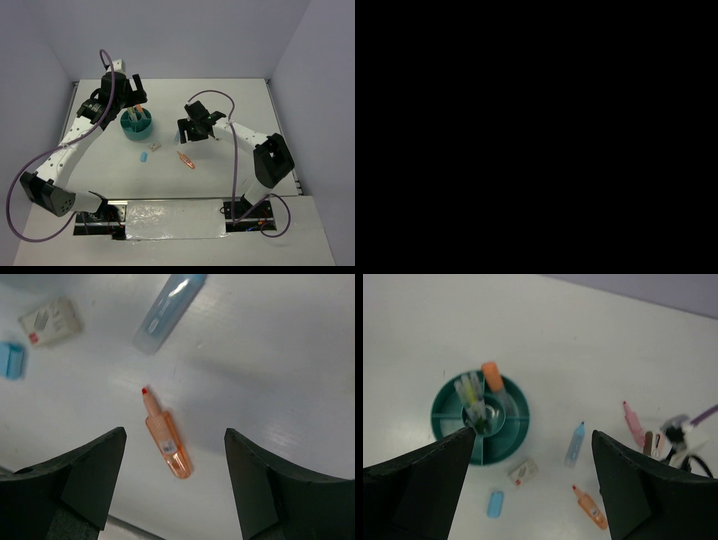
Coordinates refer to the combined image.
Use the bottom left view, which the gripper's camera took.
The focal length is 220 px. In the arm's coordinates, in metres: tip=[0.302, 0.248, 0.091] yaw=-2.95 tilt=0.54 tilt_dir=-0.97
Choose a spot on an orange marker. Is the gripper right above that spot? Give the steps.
Orange marker: pixel (166, 440)
Where the gripper would land: (195, 397)
Gap right in the picture ~ -0.026 m
Gap up in the picture ~ -0.047 m
Picture right, in the arm's axes = (cos(yaw), sin(yaw)) = (cos(-2.95), sin(-2.95)) = (-0.982, -0.190)
Picture up, in the arm's axes = (-sin(yaw), cos(yaw)) = (0.190, -0.982)
Move = gap right * picture right + gap up * picture up = -0.026 * (-0.982, -0.190) + (-0.047) * (0.190, -0.982) = (0.017, 0.051) m
Target = tip + move = (0.302, 0.248) + (0.017, 0.051) = (0.319, 0.299) m
Distance to move = sqrt(0.017**2 + 0.051**2) = 0.054 m
Lined up (within 0.02 m)? 0.054 >= 0.02, so no
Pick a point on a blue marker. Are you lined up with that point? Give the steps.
Blue marker: pixel (169, 309)
Where the gripper would land: (195, 397)
Gap right in the picture ~ -0.021 m
Gap up in the picture ~ 0.080 m
Picture right, in the arm's axes = (cos(yaw), sin(yaw)) = (cos(-2.95), sin(-2.95)) = (-0.982, -0.190)
Picture up, in the arm's axes = (-sin(yaw), cos(yaw)) = (0.190, -0.982)
Move = gap right * picture right + gap up * picture up = -0.021 * (-0.982, -0.190) + 0.080 * (0.190, -0.982) = (0.036, -0.075) m
Target = tip + move = (0.302, 0.248) + (0.036, -0.075) = (0.338, 0.173) m
Distance to move = sqrt(0.036**2 + (-0.075)**2) = 0.083 m
Lined up (within 0.02 m)? 0.083 >= 0.02, so no
